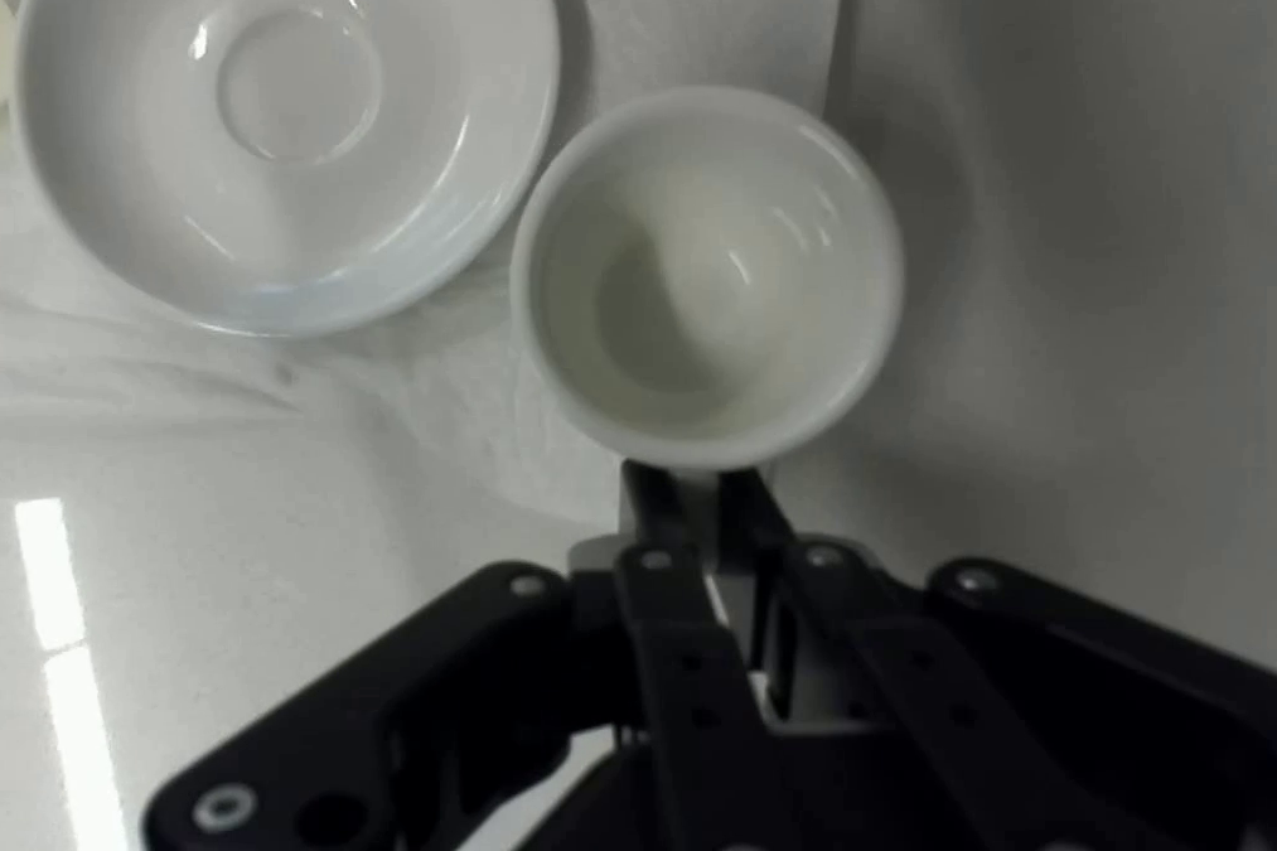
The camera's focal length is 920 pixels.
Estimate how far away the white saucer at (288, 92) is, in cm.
19.6
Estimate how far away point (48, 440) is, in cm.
21.2
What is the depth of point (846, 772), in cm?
9.0
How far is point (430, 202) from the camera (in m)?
0.200
